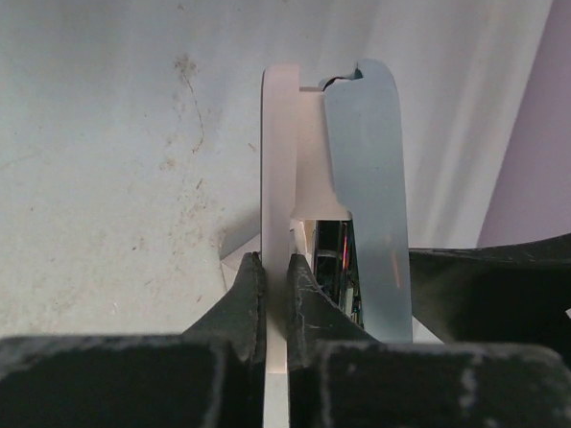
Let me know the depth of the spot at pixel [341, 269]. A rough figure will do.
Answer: 14 centimetres or so.
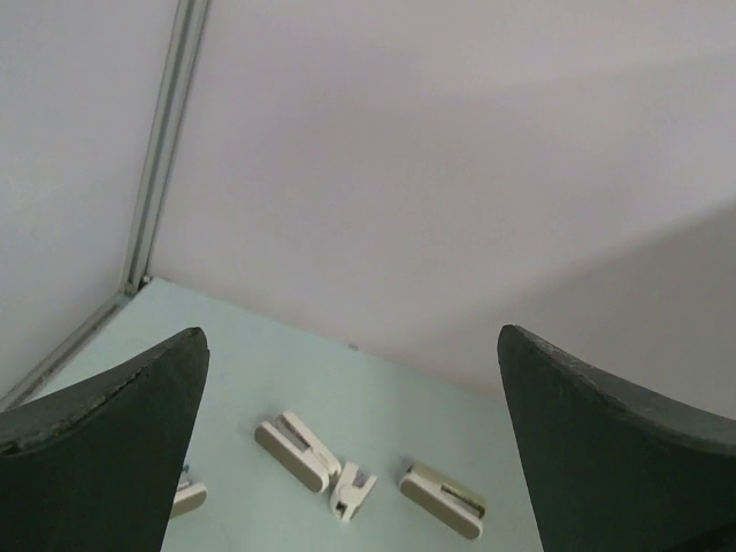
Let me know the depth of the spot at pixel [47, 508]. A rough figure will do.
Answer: 7 centimetres or so.
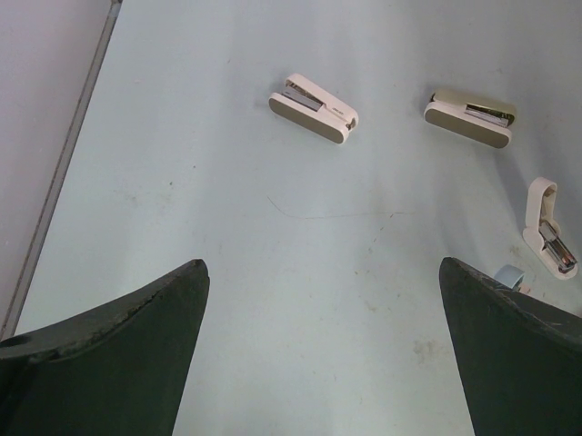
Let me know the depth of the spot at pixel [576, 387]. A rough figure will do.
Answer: 6 centimetres or so.
